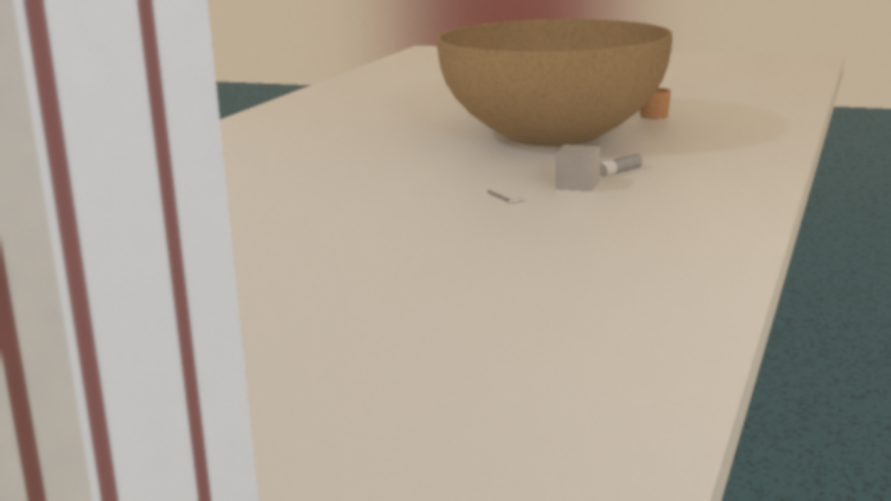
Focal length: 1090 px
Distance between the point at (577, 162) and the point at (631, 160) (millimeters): 88
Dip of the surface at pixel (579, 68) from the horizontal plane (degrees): 84
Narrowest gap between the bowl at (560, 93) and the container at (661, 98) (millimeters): 32
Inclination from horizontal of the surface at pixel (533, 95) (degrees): 69
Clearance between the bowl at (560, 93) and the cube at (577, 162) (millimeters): 72
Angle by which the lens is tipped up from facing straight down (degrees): 71
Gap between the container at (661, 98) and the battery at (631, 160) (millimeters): 220
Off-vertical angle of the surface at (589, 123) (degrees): 47
